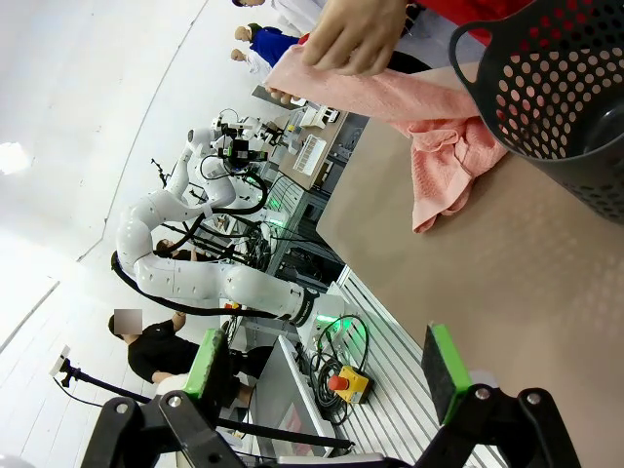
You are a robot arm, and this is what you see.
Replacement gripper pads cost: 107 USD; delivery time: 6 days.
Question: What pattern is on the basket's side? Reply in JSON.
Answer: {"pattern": "round holes"}

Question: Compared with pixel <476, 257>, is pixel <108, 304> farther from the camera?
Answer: yes

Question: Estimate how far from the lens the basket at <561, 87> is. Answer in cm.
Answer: ~34.5 cm

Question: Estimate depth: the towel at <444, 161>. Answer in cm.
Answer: ~62.2 cm

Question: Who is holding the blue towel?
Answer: The towel is pink, not blue; a person holds it.

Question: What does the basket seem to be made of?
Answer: Plastic

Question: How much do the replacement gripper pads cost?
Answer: 107 USD

